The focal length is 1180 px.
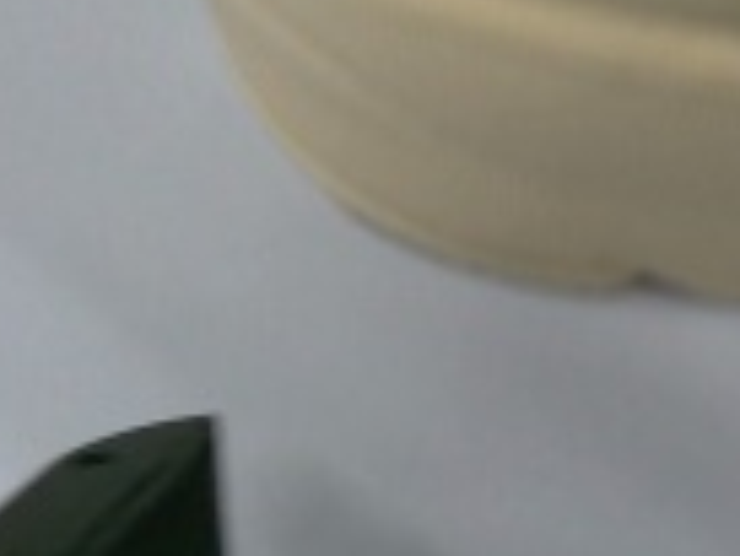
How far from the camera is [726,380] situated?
125 millimetres

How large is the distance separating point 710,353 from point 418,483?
0.116ft

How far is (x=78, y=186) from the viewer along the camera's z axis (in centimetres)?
15.2

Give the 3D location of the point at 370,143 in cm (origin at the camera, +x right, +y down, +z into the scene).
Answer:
(0.1, -1.4, 12.8)

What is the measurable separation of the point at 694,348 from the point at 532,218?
0.024 metres

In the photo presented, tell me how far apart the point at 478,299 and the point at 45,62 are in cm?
6.7

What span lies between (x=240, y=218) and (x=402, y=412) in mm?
33

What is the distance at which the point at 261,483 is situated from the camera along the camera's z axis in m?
0.127

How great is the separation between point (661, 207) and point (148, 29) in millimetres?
77

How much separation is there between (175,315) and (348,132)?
0.030 meters

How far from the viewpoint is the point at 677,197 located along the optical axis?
117 millimetres

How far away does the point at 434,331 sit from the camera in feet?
0.439

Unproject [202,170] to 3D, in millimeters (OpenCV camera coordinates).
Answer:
(-19, -13, 150)

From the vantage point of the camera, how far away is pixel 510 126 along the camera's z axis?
4.56 inches

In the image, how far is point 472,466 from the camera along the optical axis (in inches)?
4.90

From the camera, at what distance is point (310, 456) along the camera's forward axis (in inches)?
5.04

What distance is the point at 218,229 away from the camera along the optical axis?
145 millimetres

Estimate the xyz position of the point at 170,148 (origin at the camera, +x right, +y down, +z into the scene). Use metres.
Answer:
(-0.023, -0.015, 0.153)
